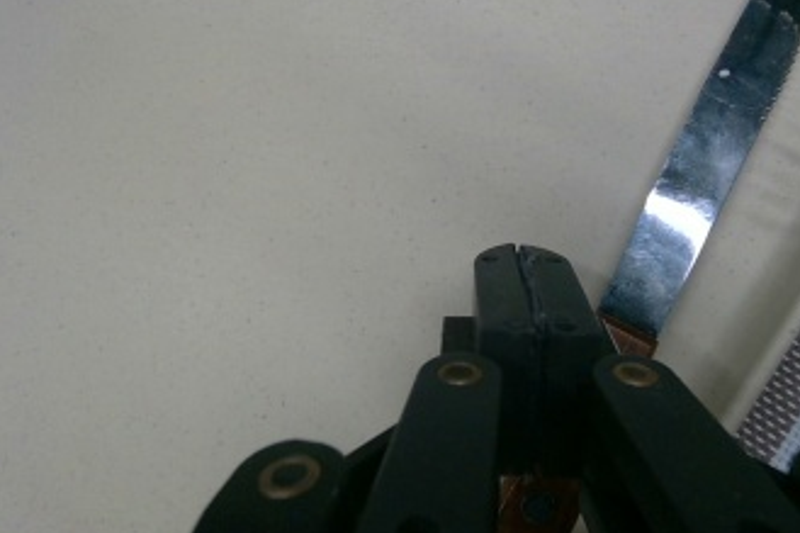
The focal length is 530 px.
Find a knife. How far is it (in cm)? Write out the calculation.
Position in the image: (747, 74)
Opposite edges: (677, 140), (739, 169)
Size in the image = √((739 - 677)² + (169 - 140)²) = 68 px
Actual size ≈ 1.4 cm
Distance from the camera = focal length × actual size / size in the image = 530 × 1.4 / 68 = 10.9 cm
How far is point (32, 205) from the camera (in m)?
0.135
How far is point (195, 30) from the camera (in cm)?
14.1
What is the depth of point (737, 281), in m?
0.108
